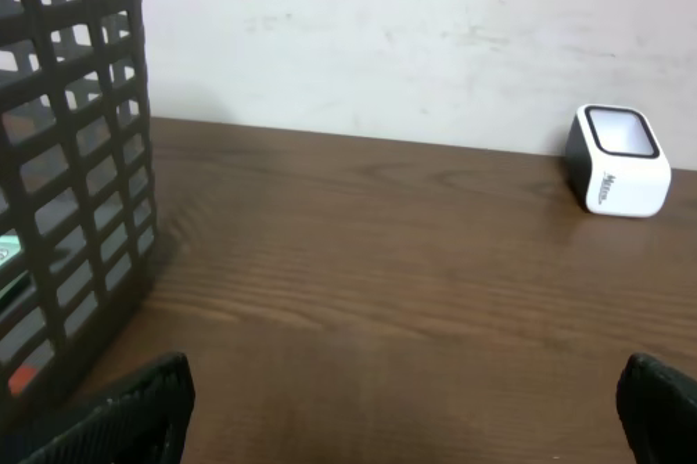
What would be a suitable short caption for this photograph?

Wooden tabletop with basket and small device

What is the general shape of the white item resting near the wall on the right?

A rounded cube

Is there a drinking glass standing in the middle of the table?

No, there is not.

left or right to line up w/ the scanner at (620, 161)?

right

